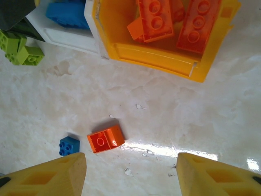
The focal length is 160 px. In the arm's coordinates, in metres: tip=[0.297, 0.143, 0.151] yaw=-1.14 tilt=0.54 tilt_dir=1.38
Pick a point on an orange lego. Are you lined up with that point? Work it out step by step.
Orange lego: pixel (106, 138)
Where the gripper would land: (175, 112)
Error right in the picture ≈ -0.099 m
Error up in the picture ≈ -0.047 m
Picture right, in the arm's axes = (cos(yaw), sin(yaw)) = (cos(-1.14), sin(-1.14)) = (0.418, -0.909)
Picture up, in the arm's axes = (-sin(yaw), cos(yaw)) = (0.909, 0.418)
Move = error right × picture right + error up × picture up = -0.099 × (0.418, -0.909) + (-0.047) × (0.909, 0.418) = (-0.084, 0.070) m
Goal = tip + move = (0.297, 0.143) + (-0.084, 0.070) = (0.213, 0.213) m
Distance to move = √((-0.084)² + 0.070²) = 0.109 m
Lined up (within 0.02 m)? 0.109 ≥ 0.02, so no
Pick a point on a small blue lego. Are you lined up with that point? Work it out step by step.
Small blue lego: pixel (68, 145)
Where the gripper would land: (175, 112)
Error right in the picture ≈ -0.182 m
Error up in the picture ≈ -0.076 m
Picture right, in the arm's axes = (cos(yaw), sin(yaw)) = (cos(-1.14), sin(-1.14)) = (0.418, -0.909)
Picture up, in the arm's axes = (-sin(yaw), cos(yaw)) = (0.909, 0.418)
Move = error right × picture right + error up × picture up = -0.182 × (0.418, -0.909) + (-0.076) × (0.909, 0.418) = (-0.145, 0.134) m
Goal = tip + move = (0.297, 0.143) + (-0.145, 0.134) = (0.152, 0.277) m
Distance to move = √((-0.145)² + 0.134²) = 0.197 m
Lined up (within 0.02 m)? 0.197 ≥ 0.02, so no
